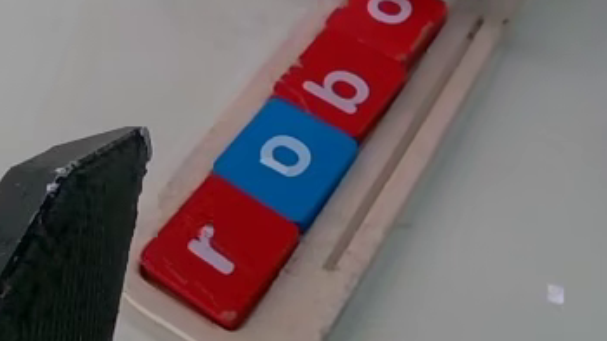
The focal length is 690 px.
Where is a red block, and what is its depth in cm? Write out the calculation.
Pixel: (217, 253)
Edge pixels: (184, 300), (251, 200)
Span in the image = sqrt((251 - 184)^2 + (300 - 200)^2) = 120 px
True span ≈ 3.2 cm
Depth = focal length * true span / span in the image = 690 * 3.2 / 120 = 18.4 cm
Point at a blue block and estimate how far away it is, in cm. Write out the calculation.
Pixel: (287, 160)
Edge pixels: (244, 130), (334, 189)
Span in the image = sqrt((334 - 244)^2 + (189 - 130)^2) = 108 px
True span ≈ 3.2 cm
Depth = focal length * true span / span in the image = 690 * 3.2 / 108 = 20.4 cm
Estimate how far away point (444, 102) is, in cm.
21.7
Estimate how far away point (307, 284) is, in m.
0.181
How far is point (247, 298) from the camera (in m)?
0.176
